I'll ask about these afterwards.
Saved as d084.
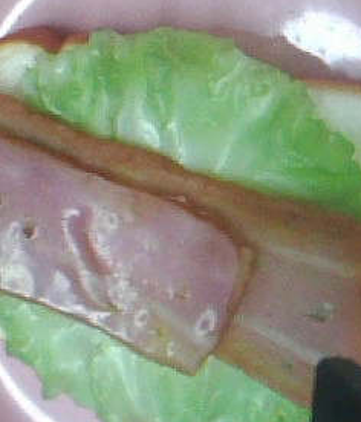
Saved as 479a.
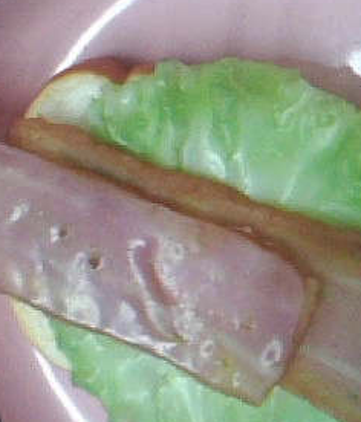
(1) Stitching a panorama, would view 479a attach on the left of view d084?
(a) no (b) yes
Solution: (b) yes
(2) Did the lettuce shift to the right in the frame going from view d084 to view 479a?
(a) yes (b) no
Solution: (a) yes
